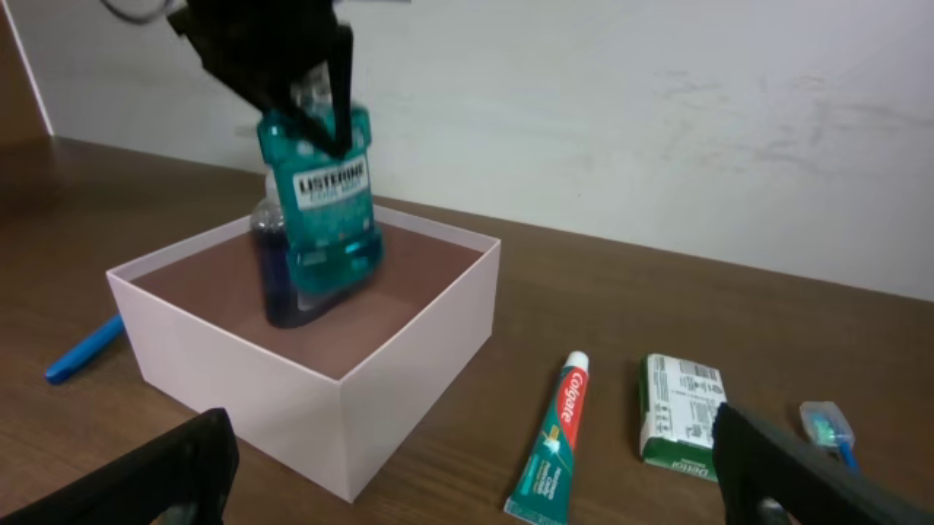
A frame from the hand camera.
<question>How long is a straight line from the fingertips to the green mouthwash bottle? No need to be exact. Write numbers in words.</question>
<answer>twenty-seven centimetres</answer>
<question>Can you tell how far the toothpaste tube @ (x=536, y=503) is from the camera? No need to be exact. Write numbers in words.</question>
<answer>twenty-six centimetres</answer>
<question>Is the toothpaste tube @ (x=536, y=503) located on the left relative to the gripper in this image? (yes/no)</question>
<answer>no</answer>
